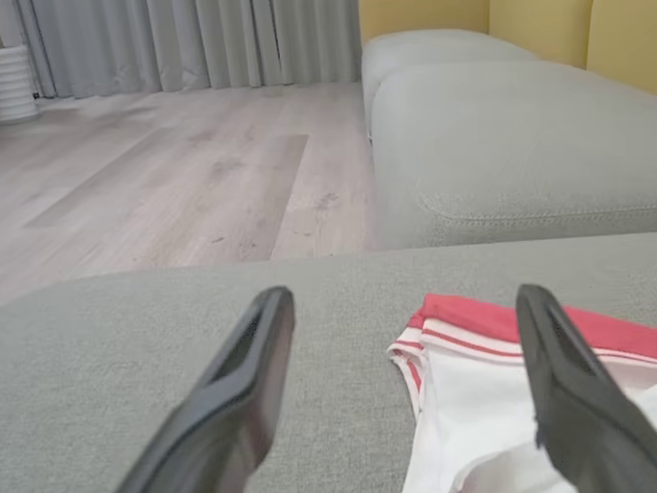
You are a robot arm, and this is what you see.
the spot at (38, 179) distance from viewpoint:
82 inches.
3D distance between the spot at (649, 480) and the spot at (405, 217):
25 inches.
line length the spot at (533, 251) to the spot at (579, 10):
55 inches.
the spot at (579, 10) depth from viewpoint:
59 inches.
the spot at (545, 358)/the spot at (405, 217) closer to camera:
The spot at (545, 358).
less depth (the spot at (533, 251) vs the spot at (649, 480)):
The spot at (649, 480).
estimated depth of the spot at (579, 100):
37 inches.
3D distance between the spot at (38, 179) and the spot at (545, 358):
89 inches.
